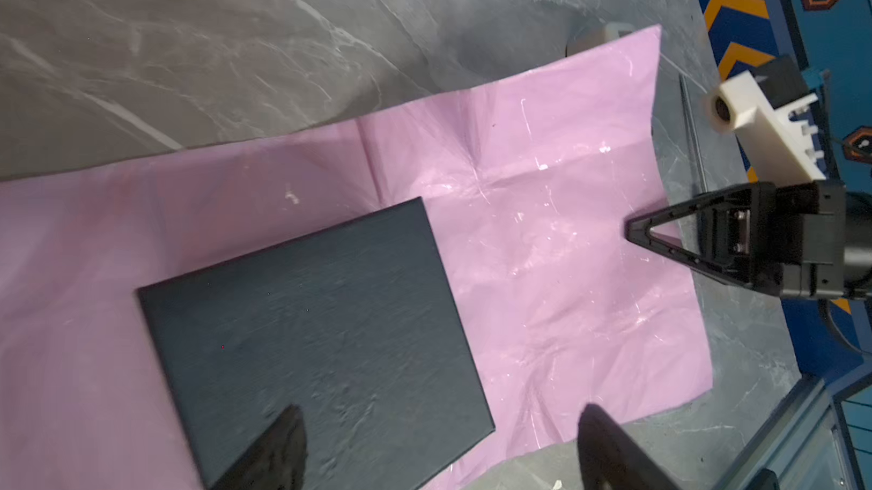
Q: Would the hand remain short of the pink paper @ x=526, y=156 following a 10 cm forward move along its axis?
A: yes
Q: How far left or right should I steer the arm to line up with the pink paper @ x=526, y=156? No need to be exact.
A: About 0.07 m right, I think.
